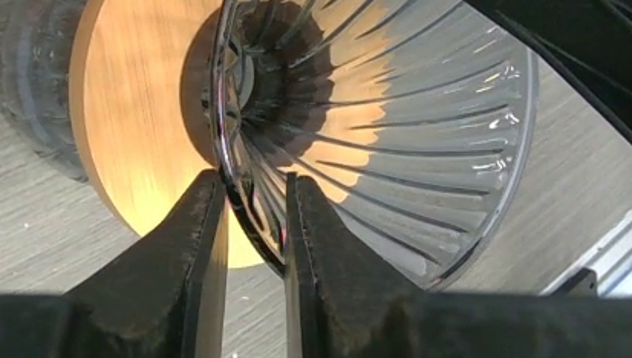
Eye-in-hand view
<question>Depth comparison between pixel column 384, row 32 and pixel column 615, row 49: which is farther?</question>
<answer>Pixel column 384, row 32.</answer>
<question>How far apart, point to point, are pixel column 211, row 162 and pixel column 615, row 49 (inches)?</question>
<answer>4.6 inches.</answer>
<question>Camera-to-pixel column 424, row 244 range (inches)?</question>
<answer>7.3 inches.</answer>
